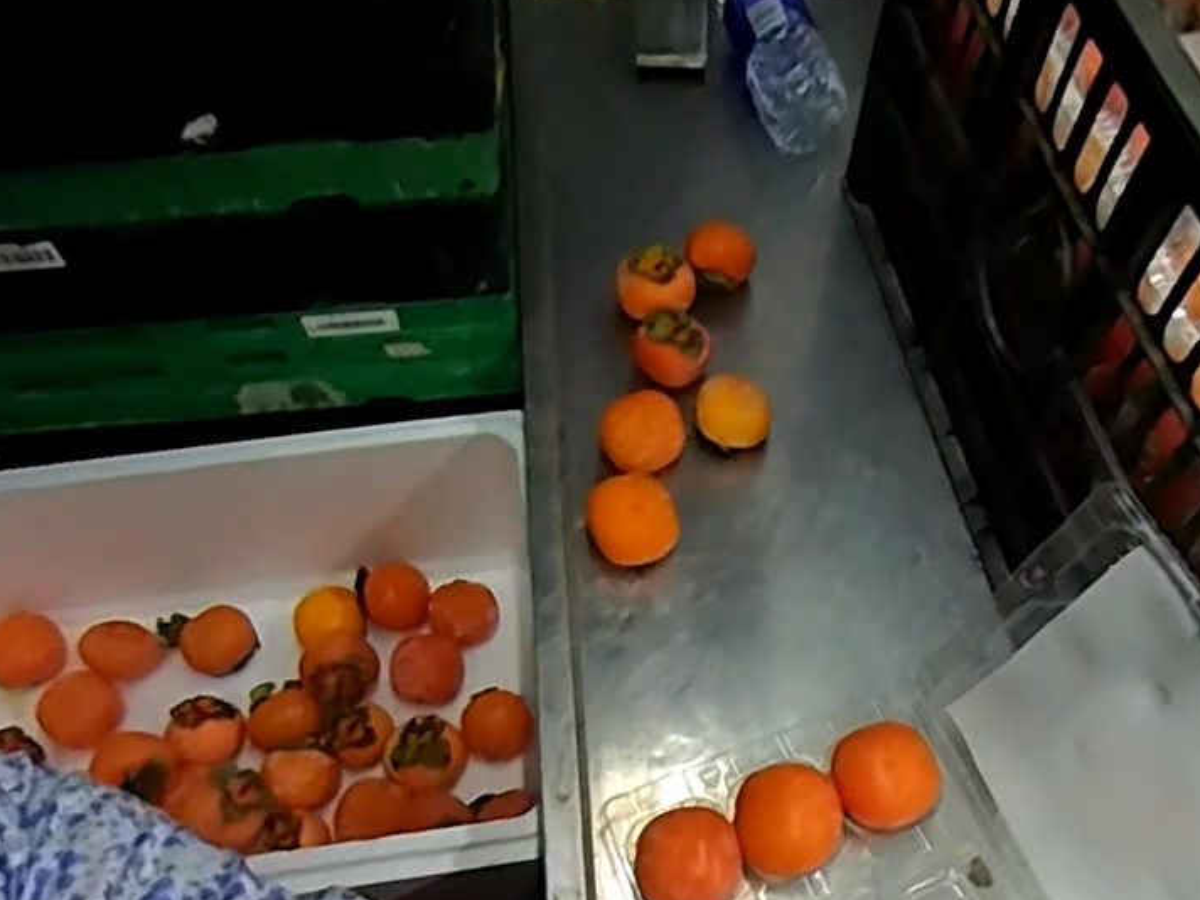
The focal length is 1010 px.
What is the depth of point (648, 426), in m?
0.601
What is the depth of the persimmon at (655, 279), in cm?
67.2
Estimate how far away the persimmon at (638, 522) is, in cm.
59.3
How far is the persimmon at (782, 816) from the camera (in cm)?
51.0
